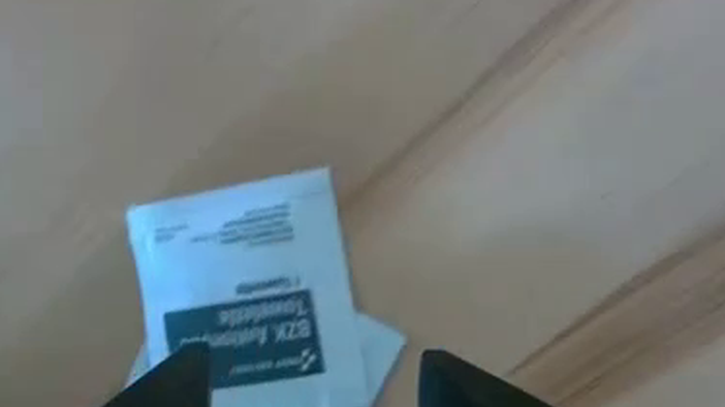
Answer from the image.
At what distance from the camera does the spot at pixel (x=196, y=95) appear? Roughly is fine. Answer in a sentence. The camera sees the spot at pixel (x=196, y=95) at a depth of 6 in.
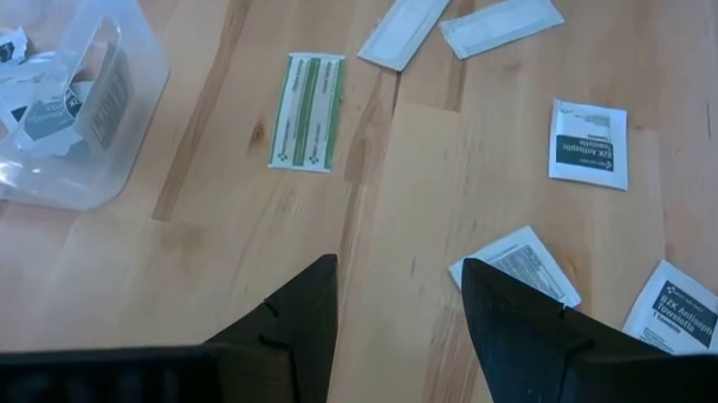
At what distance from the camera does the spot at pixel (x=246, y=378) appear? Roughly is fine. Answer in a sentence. The camera sees the spot at pixel (x=246, y=378) at a depth of 2 in.
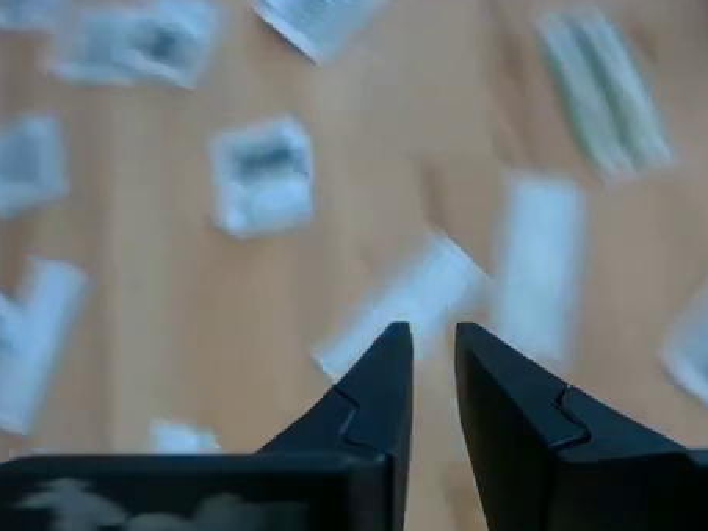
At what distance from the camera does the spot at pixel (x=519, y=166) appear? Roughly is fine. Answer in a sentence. The camera sees the spot at pixel (x=519, y=166) at a depth of 10 in.
